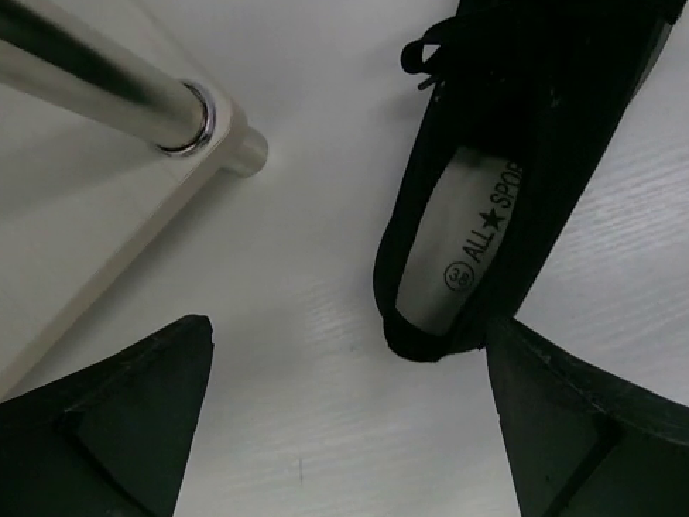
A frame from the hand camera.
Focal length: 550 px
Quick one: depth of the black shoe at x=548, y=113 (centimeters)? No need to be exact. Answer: 18 cm
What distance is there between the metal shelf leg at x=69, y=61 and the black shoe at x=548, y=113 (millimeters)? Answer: 144 mm
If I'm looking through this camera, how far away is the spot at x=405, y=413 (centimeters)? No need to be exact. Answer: 26 cm
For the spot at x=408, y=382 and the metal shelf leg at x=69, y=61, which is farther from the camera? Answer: The spot at x=408, y=382
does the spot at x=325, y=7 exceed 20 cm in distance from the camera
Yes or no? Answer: Yes
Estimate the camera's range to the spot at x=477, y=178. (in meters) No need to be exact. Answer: 0.21 m
